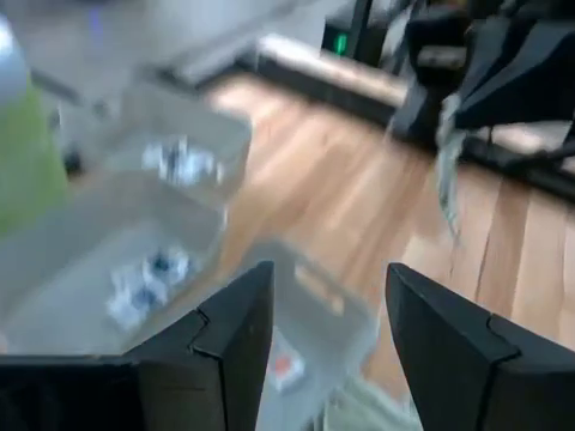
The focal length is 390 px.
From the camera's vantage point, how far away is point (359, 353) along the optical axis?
30.1 centimetres

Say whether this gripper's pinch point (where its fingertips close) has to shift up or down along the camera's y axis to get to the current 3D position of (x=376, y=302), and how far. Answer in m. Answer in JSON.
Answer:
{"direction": "down", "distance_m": 0.073}

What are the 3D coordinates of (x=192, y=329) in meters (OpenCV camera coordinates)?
(-0.016, 0.020, 0.068)

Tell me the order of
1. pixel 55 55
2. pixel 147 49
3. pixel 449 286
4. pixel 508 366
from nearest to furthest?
pixel 508 366
pixel 449 286
pixel 55 55
pixel 147 49

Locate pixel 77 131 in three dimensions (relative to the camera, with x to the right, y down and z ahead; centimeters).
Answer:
(-24.9, -10.0, 46.4)

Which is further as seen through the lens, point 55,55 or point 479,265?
point 55,55

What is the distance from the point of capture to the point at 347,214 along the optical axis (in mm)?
503

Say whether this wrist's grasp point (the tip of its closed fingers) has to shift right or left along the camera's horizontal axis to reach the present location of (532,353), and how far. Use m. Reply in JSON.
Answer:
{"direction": "right", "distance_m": 0.025}

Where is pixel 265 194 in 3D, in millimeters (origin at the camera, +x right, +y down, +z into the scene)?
(-29, -27, 514)

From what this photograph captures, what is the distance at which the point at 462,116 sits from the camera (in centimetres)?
21.6

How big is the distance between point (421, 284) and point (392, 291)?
1.2 centimetres

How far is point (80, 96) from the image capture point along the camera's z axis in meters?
2.115

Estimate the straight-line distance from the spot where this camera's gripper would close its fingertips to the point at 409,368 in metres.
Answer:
0.030

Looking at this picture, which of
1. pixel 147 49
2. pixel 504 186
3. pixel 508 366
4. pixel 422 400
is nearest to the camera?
pixel 508 366

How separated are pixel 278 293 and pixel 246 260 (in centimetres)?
5.7

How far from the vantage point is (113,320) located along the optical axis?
36.4 centimetres

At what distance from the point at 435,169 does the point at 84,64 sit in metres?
2.424

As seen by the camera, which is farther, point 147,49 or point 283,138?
point 147,49

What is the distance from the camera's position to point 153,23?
2.886 metres

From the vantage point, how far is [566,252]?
49.7 cm

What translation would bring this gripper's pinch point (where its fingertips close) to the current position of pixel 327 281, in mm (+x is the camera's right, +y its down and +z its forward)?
(22, 37, 223)

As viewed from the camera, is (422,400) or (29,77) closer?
(422,400)

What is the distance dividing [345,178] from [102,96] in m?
2.009

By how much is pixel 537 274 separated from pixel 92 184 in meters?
0.512

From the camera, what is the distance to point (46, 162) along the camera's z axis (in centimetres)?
33.4

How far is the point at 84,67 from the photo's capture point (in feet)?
7.633

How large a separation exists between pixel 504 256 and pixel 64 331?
0.497 m
